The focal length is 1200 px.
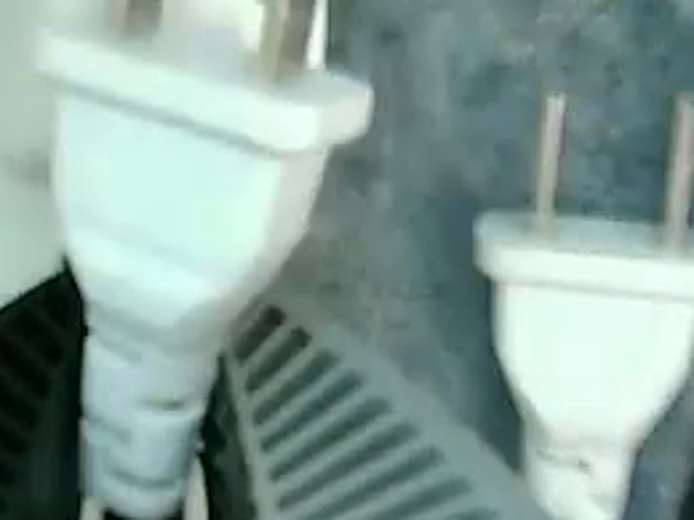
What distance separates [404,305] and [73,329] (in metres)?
0.04

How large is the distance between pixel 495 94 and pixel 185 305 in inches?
1.88

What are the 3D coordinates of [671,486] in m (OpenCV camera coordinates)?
(0.035, 0.025, 0.144)

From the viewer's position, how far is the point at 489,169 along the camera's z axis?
5.35 inches

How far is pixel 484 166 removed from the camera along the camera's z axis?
13.6 cm

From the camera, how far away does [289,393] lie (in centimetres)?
10.7

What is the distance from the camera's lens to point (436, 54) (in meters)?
0.13

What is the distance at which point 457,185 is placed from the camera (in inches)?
5.36

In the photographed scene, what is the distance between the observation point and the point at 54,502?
0.11m

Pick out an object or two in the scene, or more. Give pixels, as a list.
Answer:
- white two-prong plug (174,172)

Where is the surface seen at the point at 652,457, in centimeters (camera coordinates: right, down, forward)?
(3.3, 2.1, 14.3)

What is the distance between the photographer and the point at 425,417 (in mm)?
104

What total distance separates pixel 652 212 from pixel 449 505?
0.169ft

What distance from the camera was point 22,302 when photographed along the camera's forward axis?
11.7 centimetres
